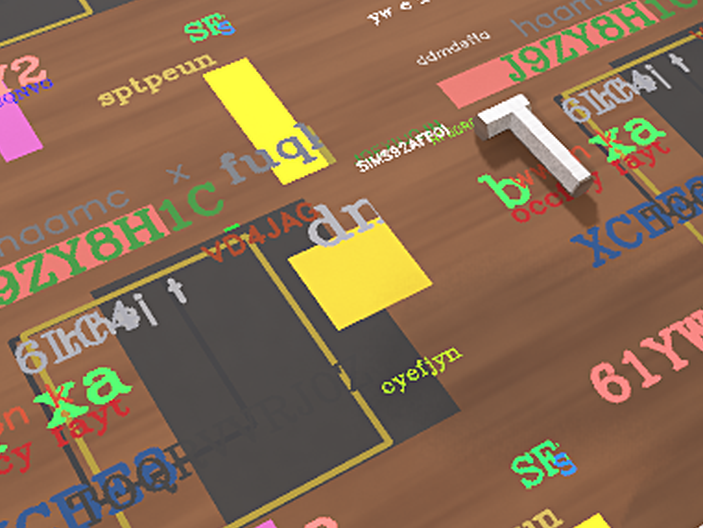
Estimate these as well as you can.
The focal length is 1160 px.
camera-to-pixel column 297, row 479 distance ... 26.7 cm
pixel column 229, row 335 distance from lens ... 28.9 cm
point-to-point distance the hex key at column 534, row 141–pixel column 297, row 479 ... 12.0 cm
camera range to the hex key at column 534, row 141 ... 32.4 cm
